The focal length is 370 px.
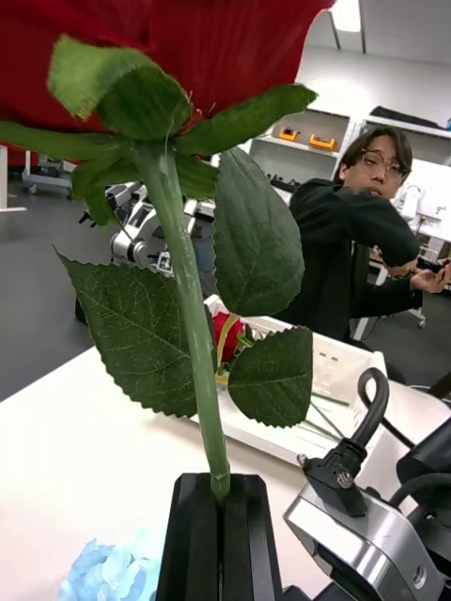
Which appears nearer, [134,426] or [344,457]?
[344,457]

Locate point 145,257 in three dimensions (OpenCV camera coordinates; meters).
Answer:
(-0.443, -0.244, 2.091)

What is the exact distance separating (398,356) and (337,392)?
2471 mm

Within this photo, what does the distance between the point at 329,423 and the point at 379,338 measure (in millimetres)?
2769

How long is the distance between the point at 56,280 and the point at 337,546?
9.715ft

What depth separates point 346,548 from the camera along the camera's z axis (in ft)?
0.382

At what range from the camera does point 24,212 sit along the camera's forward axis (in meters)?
4.195

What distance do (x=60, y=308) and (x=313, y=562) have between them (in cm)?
230.7

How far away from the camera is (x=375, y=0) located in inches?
151.76

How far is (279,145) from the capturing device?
532.3cm

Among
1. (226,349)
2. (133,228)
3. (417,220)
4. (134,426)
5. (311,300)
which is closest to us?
(134,426)

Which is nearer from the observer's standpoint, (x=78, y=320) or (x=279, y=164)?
(x=78, y=320)

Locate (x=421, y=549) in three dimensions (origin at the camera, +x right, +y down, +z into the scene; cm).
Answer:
(6.4, 8.0, 11.7)

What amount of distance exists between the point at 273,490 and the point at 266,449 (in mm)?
57

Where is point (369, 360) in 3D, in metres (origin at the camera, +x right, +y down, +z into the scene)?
(0.285, 0.116, 0.715)

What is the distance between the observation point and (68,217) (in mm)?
4450

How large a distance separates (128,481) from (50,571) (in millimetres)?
126

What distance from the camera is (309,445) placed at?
1.946 ft

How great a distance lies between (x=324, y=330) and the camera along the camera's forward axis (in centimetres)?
98.3

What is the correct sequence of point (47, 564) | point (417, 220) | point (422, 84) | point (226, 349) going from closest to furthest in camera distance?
1. point (47, 564)
2. point (226, 349)
3. point (417, 220)
4. point (422, 84)

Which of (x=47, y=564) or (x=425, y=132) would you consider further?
(x=425, y=132)

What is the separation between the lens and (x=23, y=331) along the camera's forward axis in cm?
206.6

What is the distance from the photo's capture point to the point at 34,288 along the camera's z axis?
2576 millimetres
